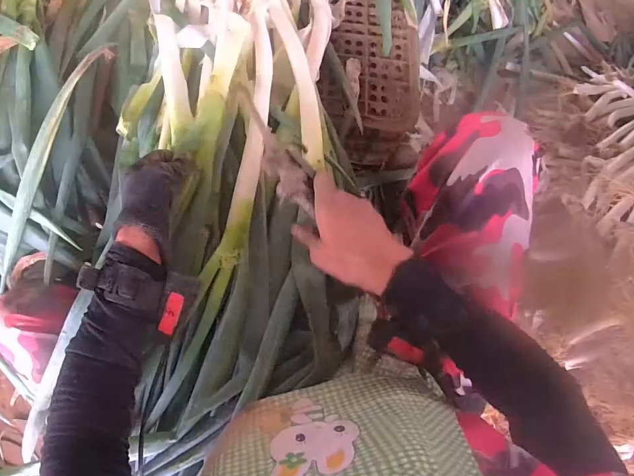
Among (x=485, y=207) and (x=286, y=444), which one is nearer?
(x=286, y=444)

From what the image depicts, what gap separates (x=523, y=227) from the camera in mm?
407

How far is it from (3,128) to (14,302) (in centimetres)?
24.1

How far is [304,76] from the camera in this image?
0.52 m

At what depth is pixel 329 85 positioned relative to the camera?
0.63m

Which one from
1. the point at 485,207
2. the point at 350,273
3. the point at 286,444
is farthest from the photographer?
the point at 485,207

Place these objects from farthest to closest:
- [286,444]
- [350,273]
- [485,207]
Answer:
[485,207] → [350,273] → [286,444]

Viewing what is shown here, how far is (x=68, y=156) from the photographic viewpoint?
473 millimetres

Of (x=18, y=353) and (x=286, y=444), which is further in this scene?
(x=18, y=353)

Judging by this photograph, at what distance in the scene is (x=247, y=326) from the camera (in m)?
0.43

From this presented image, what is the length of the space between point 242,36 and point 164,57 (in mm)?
114

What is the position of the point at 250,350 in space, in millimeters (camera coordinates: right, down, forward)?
(-69, 121, 422)

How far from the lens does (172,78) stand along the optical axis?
0.49 meters

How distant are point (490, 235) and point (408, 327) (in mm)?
124

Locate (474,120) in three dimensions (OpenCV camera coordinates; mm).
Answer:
(182, -127, 425)

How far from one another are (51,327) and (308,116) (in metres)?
0.43

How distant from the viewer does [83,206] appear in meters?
0.55

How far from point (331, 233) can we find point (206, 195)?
6.55 inches

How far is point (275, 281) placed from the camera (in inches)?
18.50

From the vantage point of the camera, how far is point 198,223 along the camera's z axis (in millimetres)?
454

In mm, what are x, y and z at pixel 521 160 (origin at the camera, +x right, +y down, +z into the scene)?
(220, -77, 391)

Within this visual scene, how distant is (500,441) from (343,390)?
6.04 inches
